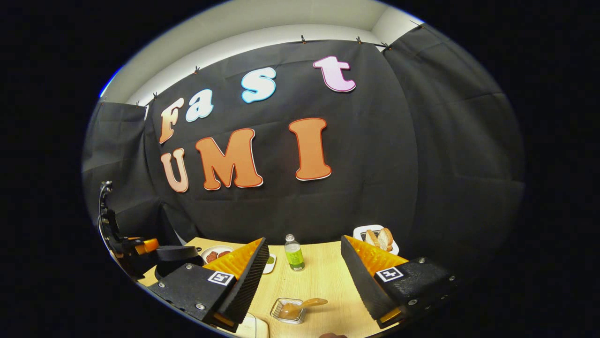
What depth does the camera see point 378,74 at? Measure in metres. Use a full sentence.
The depth of point 378,74 is 0.555 m.
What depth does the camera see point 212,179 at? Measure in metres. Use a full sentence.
The depth of point 212,179 is 0.686 m.
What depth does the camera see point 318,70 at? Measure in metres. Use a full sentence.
The depth of point 318,70 is 0.582 m.
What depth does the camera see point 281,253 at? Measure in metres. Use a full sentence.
The depth of point 281,253 is 0.622 m.
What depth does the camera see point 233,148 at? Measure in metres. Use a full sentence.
The depth of point 233,148 is 0.650 m.
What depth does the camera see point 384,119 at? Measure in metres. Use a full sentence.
The depth of point 384,119 is 0.594 m.
